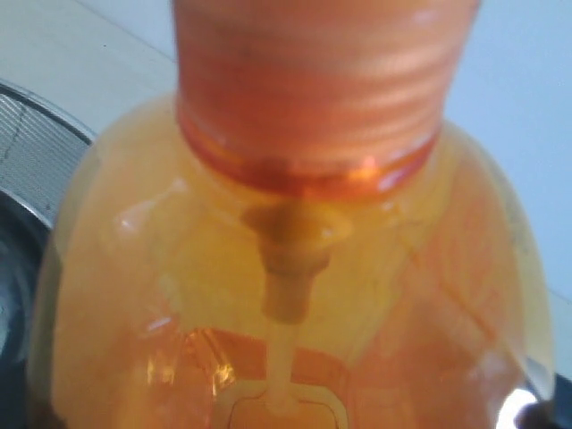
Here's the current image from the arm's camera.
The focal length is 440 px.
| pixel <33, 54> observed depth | 35.2 cm |
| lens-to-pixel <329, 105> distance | 52.8 cm |
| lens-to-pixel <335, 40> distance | 50.6 cm |
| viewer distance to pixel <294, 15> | 50.5 cm |
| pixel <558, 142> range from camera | 36.3 cm |
